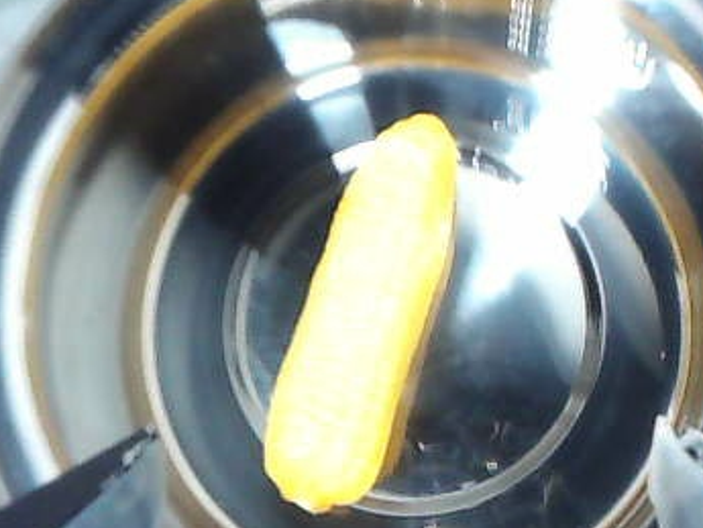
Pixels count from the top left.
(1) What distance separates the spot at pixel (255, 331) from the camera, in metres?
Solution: The depth is 0.343 m.
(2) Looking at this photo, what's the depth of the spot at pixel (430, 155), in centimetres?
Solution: The camera is 29.0 cm from the spot at pixel (430, 155).
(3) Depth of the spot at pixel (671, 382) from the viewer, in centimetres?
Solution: Estimated at 28.8 cm.
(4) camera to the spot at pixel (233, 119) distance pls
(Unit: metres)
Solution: I'd estimate 0.309 m.
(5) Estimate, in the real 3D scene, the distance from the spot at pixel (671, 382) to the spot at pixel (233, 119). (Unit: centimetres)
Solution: Best guess: 16.7 cm.
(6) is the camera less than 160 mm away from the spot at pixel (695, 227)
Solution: No.
